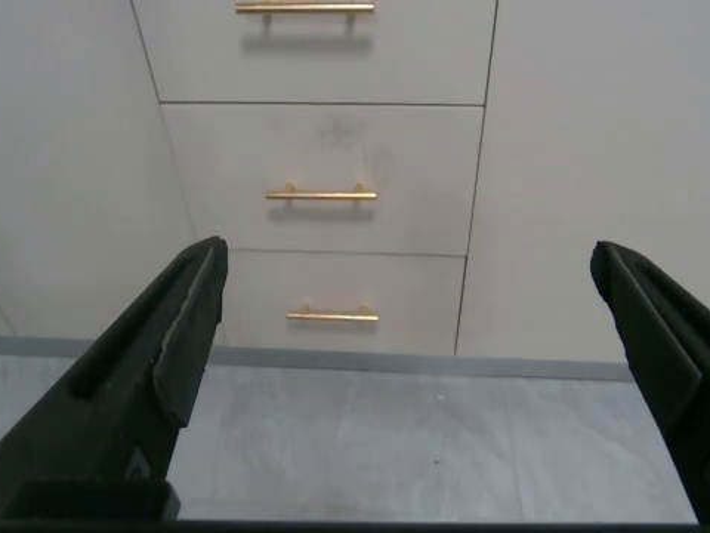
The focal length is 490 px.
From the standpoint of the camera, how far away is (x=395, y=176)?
0.683 metres

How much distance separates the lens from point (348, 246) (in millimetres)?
769

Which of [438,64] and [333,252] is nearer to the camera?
[438,64]

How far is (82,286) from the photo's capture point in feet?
2.918

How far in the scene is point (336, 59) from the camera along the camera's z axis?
58.4 cm

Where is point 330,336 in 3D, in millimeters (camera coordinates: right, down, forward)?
(-45, 133, 922)

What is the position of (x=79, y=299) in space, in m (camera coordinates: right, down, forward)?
(-0.506, 0.061, 0.913)

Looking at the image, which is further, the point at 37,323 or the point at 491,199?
the point at 37,323

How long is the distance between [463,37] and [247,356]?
711 mm

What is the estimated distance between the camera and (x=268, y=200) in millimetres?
721

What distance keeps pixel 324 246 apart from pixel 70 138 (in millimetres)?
385

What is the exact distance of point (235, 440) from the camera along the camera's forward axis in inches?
34.28

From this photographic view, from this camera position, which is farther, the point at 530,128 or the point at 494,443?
the point at 494,443

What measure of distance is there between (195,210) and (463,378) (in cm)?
57.7

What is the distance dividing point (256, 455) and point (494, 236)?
1.803ft

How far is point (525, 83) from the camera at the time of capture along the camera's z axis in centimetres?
58.8

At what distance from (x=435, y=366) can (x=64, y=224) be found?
2.289ft

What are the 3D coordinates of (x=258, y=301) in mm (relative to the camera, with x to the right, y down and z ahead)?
(-170, 61, 865)

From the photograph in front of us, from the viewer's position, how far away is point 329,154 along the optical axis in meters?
0.667

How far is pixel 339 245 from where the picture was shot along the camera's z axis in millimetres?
768

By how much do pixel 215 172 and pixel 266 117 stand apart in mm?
119
